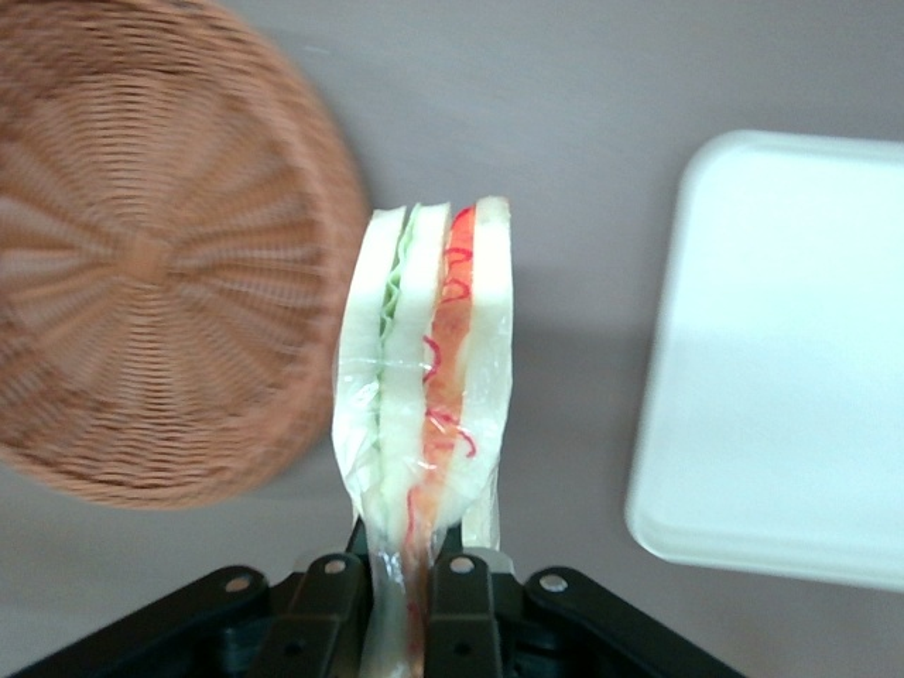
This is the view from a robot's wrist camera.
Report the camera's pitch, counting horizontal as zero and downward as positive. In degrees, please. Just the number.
77
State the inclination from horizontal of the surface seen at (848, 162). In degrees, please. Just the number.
1
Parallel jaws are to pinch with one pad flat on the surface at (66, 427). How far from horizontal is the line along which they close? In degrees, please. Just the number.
37
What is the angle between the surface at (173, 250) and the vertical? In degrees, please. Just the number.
88
